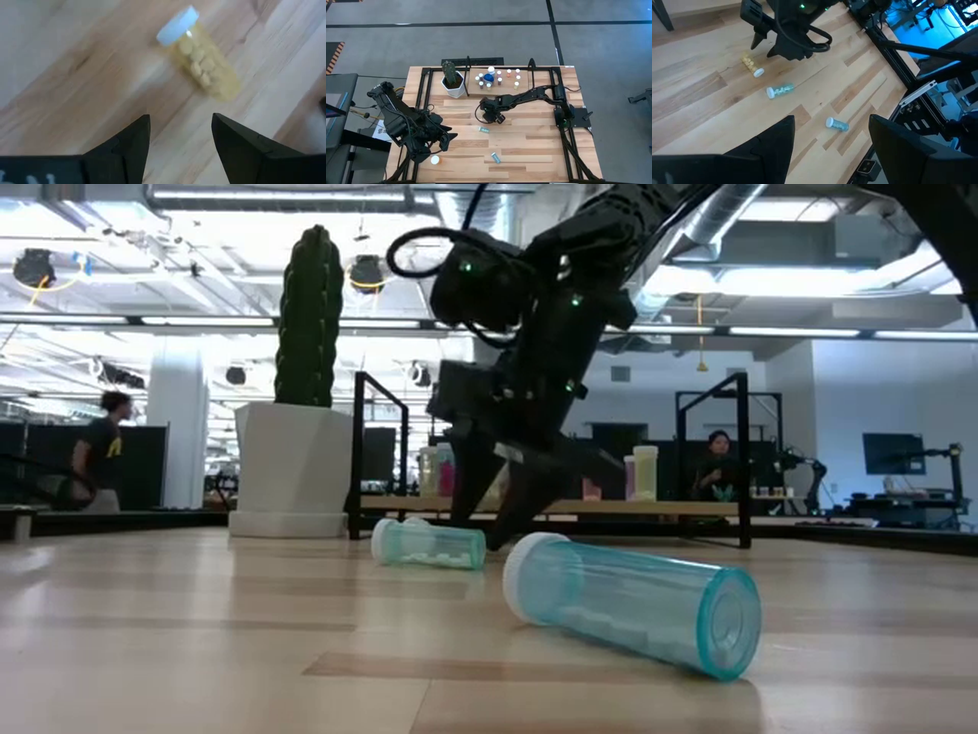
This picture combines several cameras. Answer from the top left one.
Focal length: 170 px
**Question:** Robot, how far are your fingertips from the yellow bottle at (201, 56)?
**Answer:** 46 millimeters.

